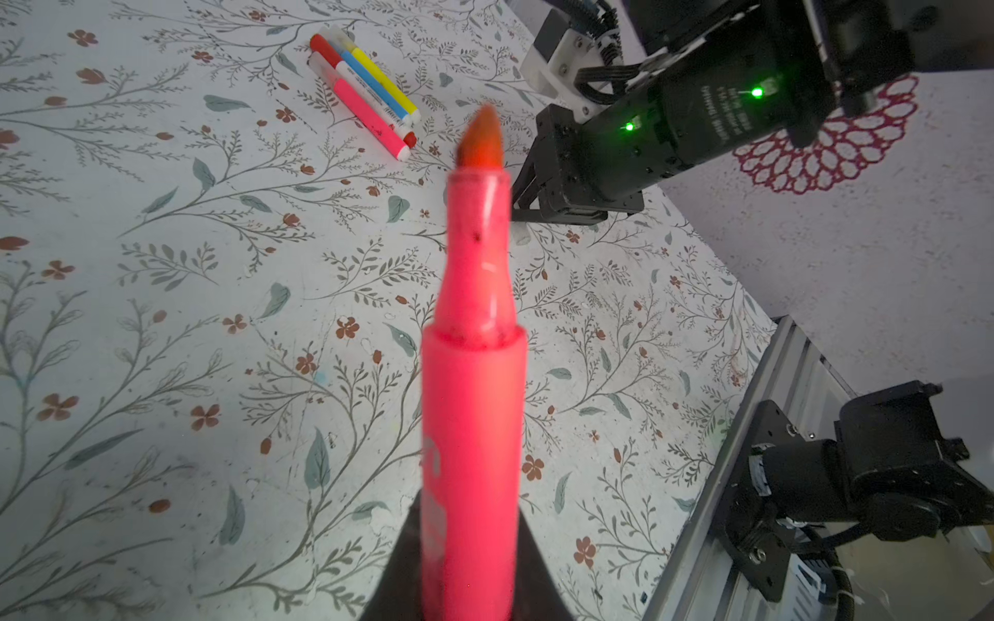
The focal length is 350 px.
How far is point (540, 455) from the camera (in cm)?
27.1
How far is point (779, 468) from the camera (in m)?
0.33
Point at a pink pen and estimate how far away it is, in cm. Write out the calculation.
Position in the image: (319, 65)
Edge pixels: (310, 56), (406, 157)
Apparent size = √((406 − 310)² + (157 − 56)²) = 139 px
Real size ≈ 14.0 cm
Distance from the camera = focal length × real size ÷ apparent size = 350 × 14.0 ÷ 139 = 35.3 cm
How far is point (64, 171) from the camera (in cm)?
22.1
